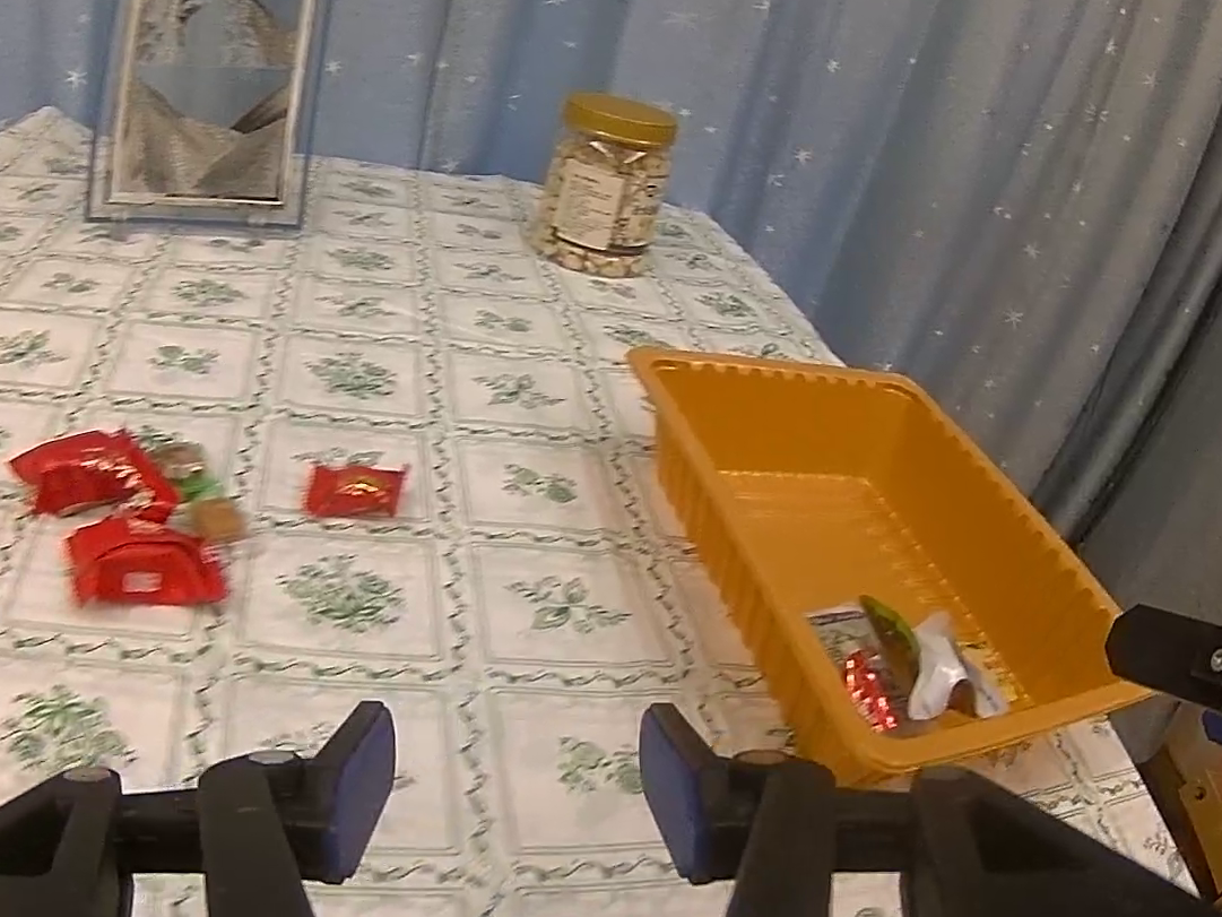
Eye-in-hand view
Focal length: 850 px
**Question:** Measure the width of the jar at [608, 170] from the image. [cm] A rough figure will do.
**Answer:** 9 centimetres

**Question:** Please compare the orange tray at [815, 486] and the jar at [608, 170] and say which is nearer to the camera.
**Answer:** The orange tray

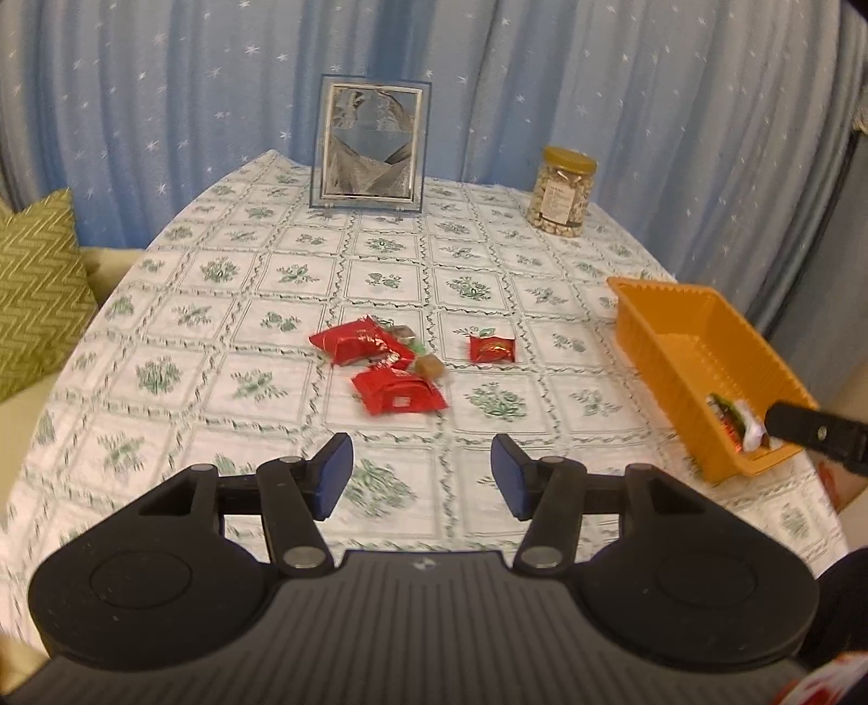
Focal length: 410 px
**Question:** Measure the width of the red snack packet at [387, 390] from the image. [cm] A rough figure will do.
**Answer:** 3 centimetres

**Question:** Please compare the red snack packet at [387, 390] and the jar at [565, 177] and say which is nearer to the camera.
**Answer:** The red snack packet

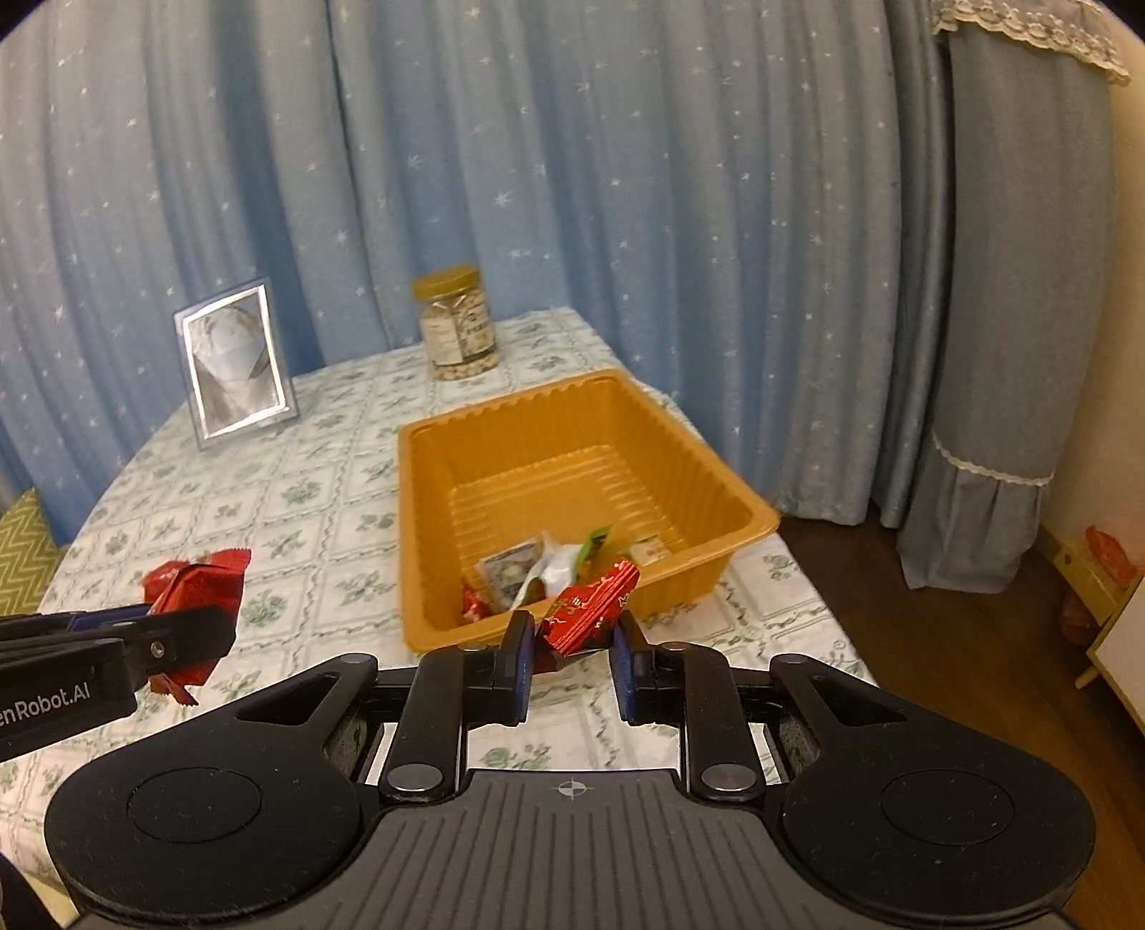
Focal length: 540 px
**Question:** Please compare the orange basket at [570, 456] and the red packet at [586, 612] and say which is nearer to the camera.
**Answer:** The red packet

